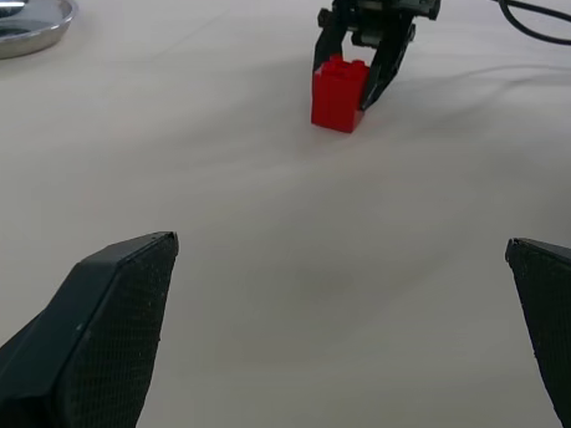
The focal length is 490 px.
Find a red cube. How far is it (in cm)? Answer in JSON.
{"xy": [337, 95], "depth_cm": 33.6}
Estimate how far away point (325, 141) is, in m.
0.339
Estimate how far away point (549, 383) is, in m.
0.085
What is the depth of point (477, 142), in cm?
33.9
